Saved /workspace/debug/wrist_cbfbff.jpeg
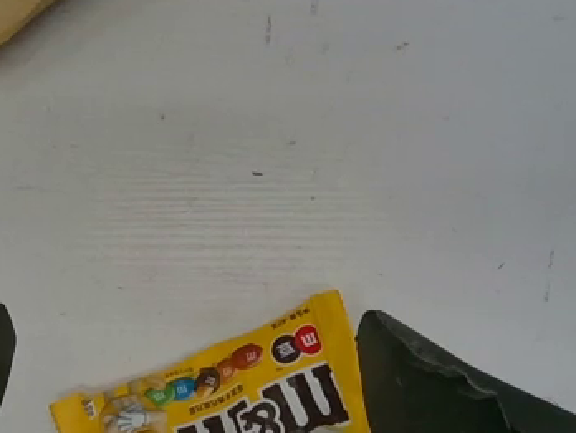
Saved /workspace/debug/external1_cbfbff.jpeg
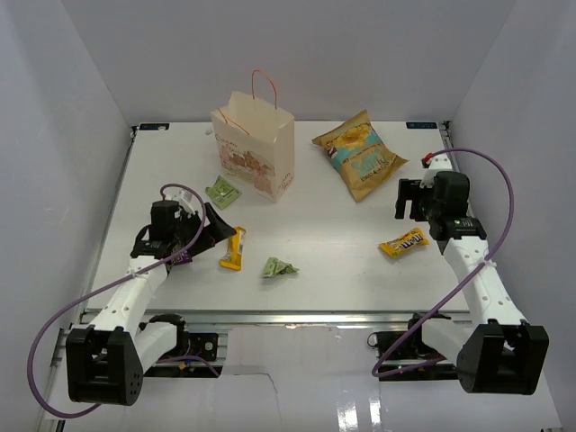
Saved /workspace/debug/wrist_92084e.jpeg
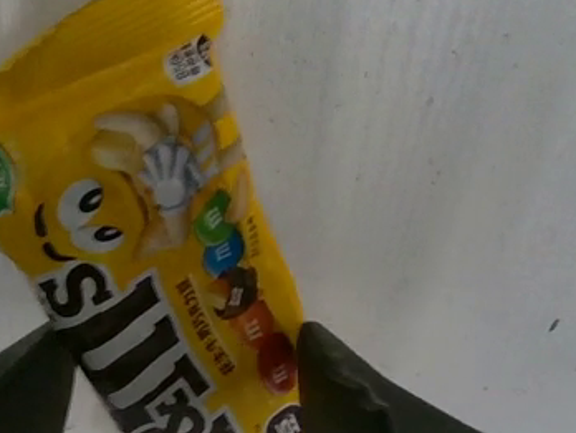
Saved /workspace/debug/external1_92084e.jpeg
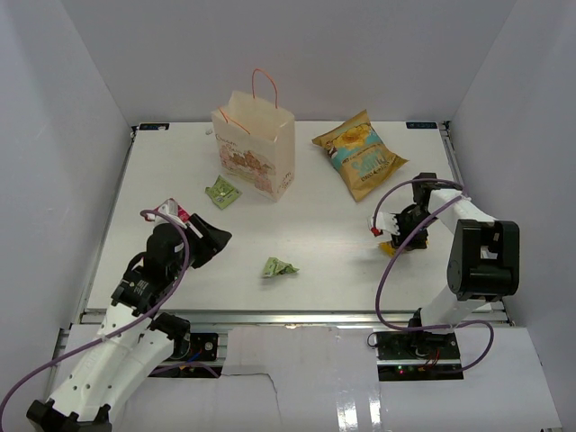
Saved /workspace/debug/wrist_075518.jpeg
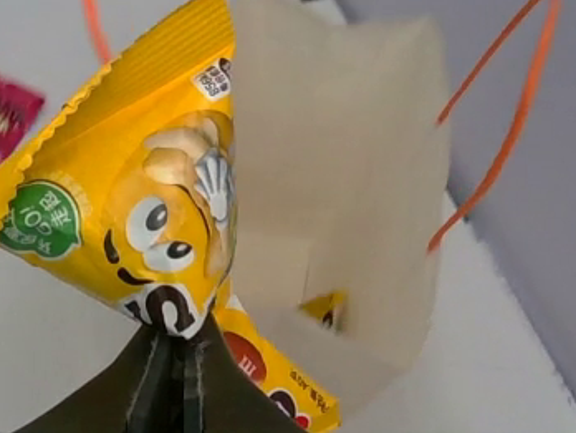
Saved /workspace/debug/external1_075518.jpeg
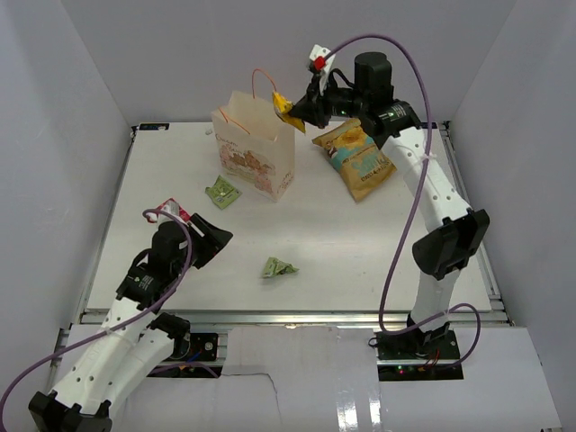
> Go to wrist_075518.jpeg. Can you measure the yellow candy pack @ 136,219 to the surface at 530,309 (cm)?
Approximately 55.5 cm.
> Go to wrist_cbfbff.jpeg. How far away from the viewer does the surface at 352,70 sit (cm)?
Approximately 31.5 cm.
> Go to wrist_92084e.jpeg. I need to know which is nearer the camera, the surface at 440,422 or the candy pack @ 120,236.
The surface at 440,422.
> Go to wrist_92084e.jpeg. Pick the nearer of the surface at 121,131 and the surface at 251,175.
The surface at 121,131.
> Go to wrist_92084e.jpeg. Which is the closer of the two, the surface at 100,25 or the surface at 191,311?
The surface at 100,25.
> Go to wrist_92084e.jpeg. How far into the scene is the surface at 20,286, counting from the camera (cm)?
Approximately 15.1 cm.
